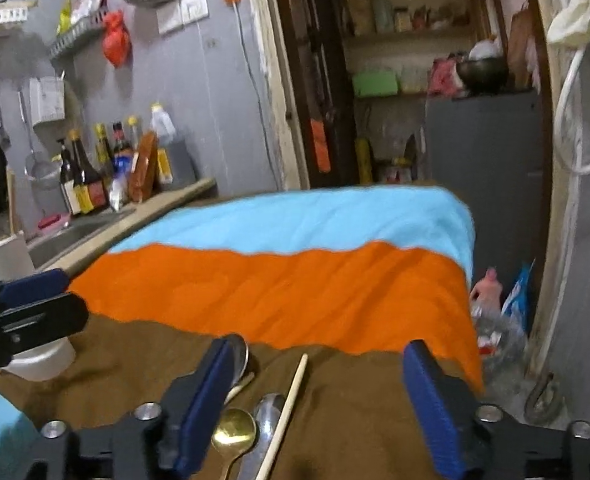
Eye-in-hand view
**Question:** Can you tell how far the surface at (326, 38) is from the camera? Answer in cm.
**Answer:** 143.2 centimeters

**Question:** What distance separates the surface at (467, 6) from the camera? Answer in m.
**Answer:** 1.482 meters

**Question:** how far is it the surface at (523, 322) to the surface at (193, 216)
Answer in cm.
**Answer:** 108.0 centimeters

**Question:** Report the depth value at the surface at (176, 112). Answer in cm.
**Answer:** 91.2 centimeters

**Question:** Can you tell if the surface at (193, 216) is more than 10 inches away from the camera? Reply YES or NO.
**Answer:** YES

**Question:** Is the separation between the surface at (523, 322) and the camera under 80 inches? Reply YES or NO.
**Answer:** YES

